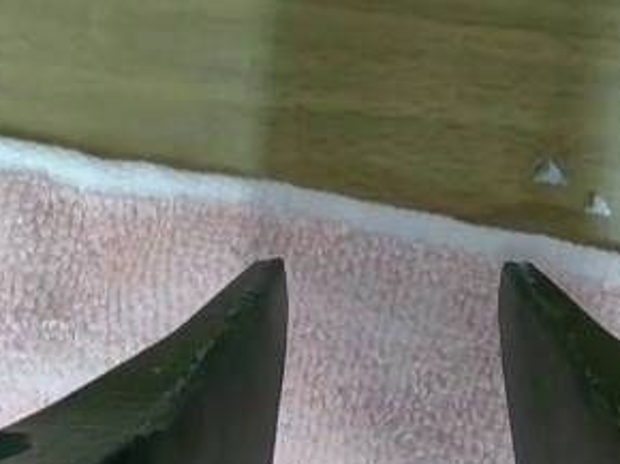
The distance between the camera and the hem near (400, 221) comes out to 16.1 cm.
The z-distance from the camera to point (208, 204) is 17.0 cm.
In this image, the depth of point (28, 5) is roughly 16.8 cm.
The distance between the camera and point (497, 184) comes out to 15.5 cm.
Of the two, point (550, 445) and point (330, 308), the one nearest the camera is point (550, 445).
